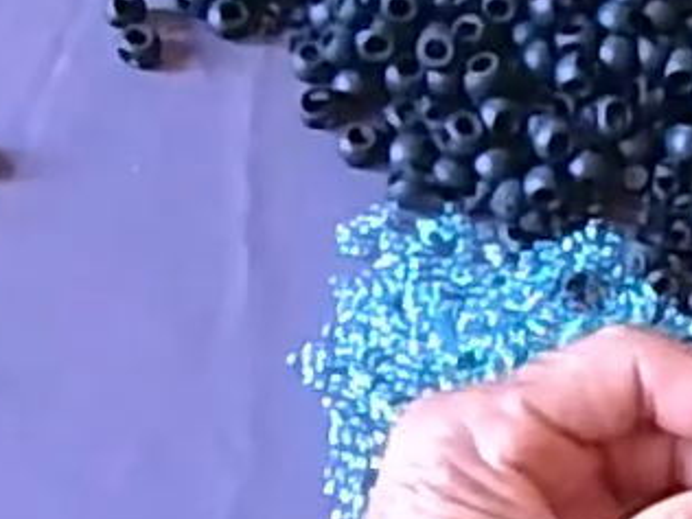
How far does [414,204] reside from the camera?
0.488 meters

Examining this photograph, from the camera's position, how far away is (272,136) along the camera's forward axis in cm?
50.0

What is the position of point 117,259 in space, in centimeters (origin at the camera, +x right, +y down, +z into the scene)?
(-7.7, 0.0, 47.6)

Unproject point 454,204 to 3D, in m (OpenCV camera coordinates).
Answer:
(0.038, -0.019, 0.489)

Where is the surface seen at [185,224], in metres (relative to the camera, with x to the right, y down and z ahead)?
(-0.055, -0.012, 0.484)

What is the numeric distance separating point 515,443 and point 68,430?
21.3 cm

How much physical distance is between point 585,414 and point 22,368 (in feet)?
0.766

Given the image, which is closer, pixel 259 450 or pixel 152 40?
pixel 259 450

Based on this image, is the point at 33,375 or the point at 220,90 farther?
the point at 220,90

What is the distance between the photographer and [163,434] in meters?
0.448

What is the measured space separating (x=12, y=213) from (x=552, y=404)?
263 millimetres

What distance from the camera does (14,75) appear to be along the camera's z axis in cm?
51.1

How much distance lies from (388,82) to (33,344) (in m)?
0.152

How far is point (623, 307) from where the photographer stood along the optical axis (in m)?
0.467

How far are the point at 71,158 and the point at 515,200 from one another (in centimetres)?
15.6

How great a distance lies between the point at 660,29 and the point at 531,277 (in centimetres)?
10.0

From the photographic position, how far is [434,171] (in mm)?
488

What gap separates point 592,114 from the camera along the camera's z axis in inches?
18.96

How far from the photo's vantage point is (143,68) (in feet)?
1.681

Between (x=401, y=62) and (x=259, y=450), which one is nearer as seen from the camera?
(x=259, y=450)

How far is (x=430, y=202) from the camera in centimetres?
48.9
